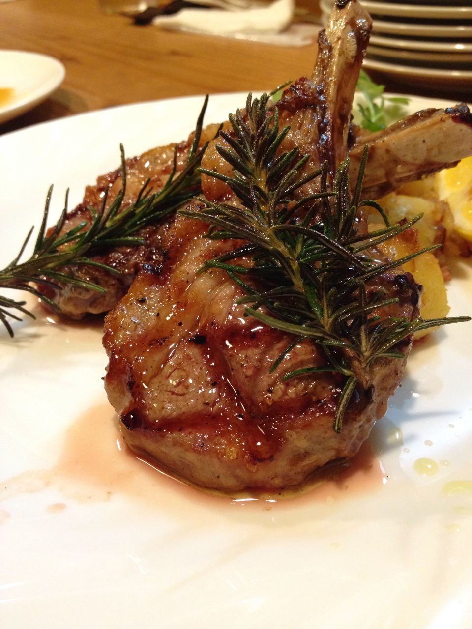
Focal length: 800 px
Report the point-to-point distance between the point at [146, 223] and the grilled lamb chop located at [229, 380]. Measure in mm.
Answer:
~60 mm
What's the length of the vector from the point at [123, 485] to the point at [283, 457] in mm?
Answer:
~35 mm
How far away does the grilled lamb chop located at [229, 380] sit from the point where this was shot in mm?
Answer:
~167 mm
